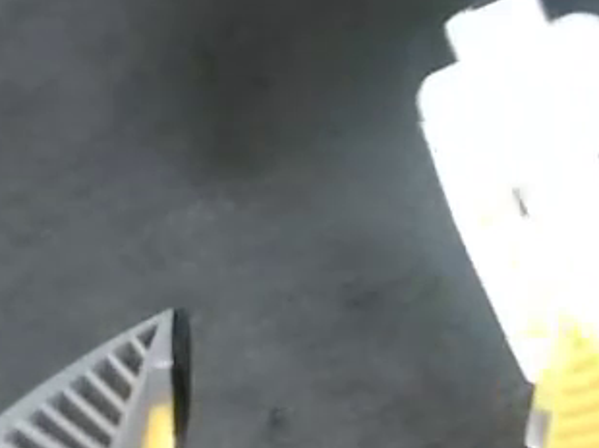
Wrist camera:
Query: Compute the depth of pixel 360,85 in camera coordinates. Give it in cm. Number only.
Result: 14.3
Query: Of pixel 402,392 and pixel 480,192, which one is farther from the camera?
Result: pixel 402,392
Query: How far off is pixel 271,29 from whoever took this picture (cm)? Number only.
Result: 14.1
